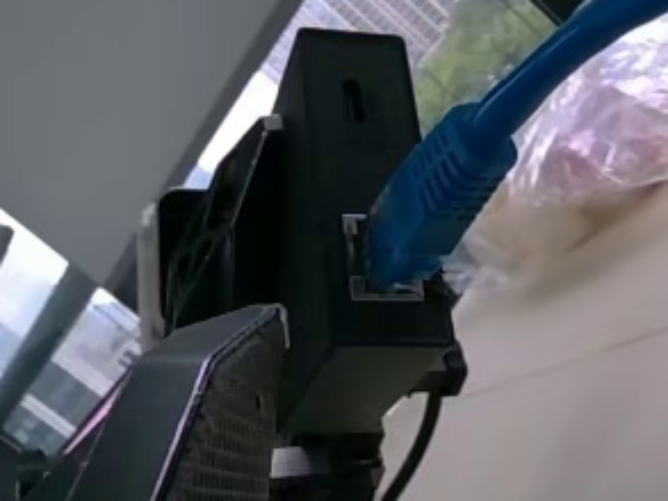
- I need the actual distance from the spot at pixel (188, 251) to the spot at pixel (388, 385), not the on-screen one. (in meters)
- Approximately 0.056 m.
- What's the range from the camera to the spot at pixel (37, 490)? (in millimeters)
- About 67 mm from the camera.
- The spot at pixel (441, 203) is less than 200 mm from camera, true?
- Yes.
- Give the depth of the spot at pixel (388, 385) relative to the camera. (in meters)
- It's about 0.151 m away.
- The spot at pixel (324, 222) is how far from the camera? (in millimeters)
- Roughly 141 mm from the viewpoint.
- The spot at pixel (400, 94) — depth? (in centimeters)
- I'd say 14.9 cm.
